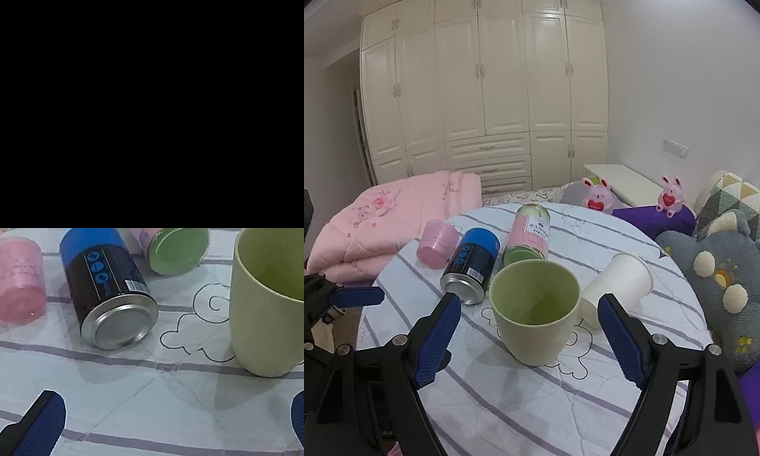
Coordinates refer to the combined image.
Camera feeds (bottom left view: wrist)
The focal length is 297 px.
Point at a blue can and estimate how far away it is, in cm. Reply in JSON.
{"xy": [106, 287], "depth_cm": 21.3}
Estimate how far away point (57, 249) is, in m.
0.337
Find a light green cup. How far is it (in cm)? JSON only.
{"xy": [284, 302], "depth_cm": 14.6}
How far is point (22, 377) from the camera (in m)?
0.231
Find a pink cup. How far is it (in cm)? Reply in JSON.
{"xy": [14, 278], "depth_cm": 24.0}
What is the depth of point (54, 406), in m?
0.103
